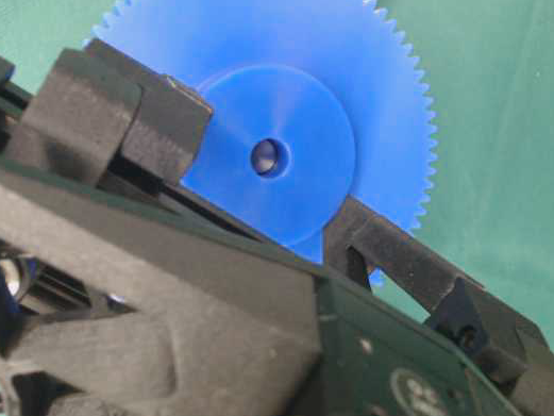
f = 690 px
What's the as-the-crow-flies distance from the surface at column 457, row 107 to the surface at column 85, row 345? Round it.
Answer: 9 in
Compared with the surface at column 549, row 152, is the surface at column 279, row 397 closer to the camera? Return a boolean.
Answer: True
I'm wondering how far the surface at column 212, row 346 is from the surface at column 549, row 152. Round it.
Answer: 9 in
